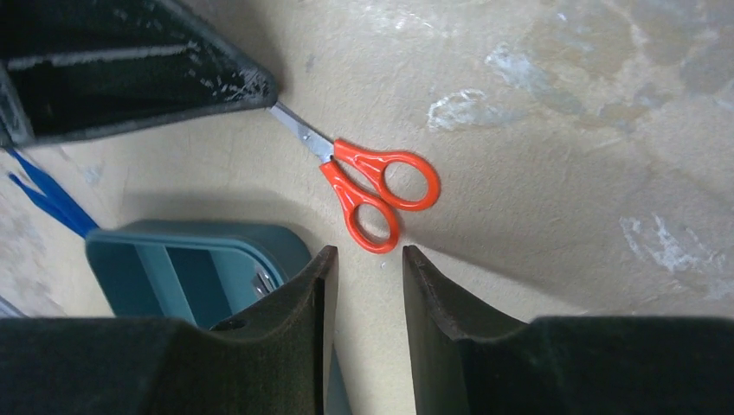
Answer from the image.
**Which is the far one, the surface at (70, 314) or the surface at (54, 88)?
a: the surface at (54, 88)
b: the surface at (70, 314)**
b

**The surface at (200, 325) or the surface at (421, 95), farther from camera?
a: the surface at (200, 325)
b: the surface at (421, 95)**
a

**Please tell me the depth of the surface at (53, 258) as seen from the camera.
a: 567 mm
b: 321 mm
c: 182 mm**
b

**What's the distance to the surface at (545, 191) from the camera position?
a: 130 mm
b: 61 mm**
a

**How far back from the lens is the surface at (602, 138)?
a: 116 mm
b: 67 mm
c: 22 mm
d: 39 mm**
a

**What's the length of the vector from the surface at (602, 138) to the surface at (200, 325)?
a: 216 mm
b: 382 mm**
a

